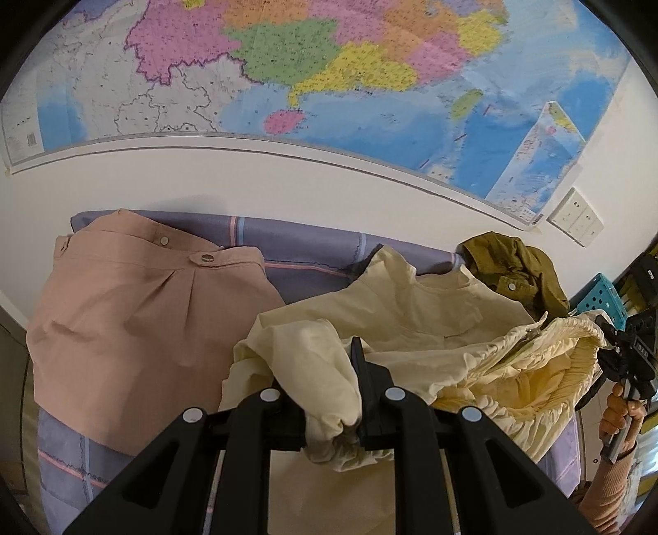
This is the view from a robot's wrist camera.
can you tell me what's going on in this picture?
a black gripper is handling a pale yellow garment on a purple-sheeted surface, with pink and olive-green clothes nearby, a colourful map on the wall above and a hand holding another black device at the right.

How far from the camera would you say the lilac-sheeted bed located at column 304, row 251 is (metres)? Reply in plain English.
The lilac-sheeted bed located at column 304, row 251 is at a depth of 0.323 metres.

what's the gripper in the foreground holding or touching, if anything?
pale yellow fabric

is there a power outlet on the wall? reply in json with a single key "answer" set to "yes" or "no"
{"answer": "yes"}

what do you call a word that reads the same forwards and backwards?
a palindrome

